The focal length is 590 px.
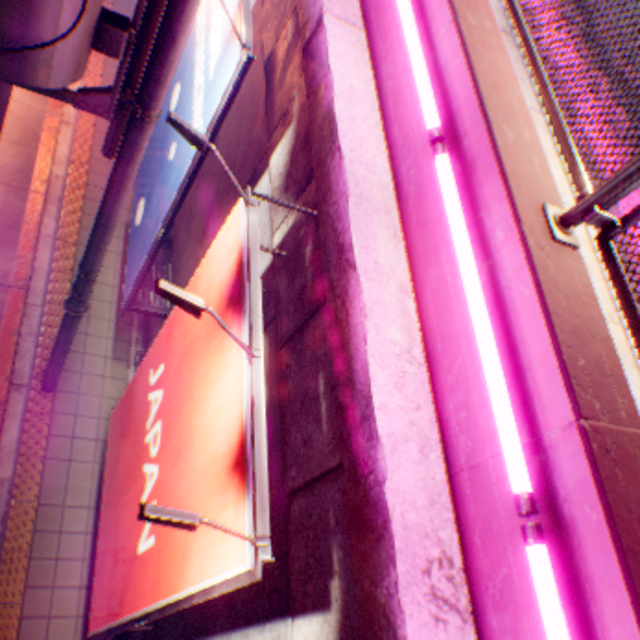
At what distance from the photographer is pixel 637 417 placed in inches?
115

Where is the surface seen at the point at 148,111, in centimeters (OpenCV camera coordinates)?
(-132, -159, 457)

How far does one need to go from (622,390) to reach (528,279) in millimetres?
712

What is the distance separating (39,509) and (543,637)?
23.2 feet

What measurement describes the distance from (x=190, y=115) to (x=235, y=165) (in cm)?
77

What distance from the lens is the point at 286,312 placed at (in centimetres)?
482

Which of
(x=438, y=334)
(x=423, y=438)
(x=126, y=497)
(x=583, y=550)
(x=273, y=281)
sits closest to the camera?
(x=583, y=550)

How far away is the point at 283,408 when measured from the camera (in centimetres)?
454

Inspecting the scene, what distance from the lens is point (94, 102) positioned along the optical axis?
4529mm

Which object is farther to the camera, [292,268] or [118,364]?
[118,364]

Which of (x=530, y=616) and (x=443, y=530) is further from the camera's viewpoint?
(x=443, y=530)

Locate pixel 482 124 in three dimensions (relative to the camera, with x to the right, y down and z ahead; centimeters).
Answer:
(99, -118, 372)

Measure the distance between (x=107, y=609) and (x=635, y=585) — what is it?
16.4 feet

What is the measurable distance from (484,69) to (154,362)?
12.9ft

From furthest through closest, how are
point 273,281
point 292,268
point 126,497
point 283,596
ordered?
point 126,497 > point 273,281 > point 292,268 > point 283,596

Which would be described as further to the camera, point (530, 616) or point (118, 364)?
point (118, 364)

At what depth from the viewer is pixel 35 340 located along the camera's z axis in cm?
882

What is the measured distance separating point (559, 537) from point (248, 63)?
449 centimetres

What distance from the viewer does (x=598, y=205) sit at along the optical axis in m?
3.26

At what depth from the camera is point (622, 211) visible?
7169mm

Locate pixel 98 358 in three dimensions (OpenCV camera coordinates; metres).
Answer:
(-3.50, 0.63, 9.18)

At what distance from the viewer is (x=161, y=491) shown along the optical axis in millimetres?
4749

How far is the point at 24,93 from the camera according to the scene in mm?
11104
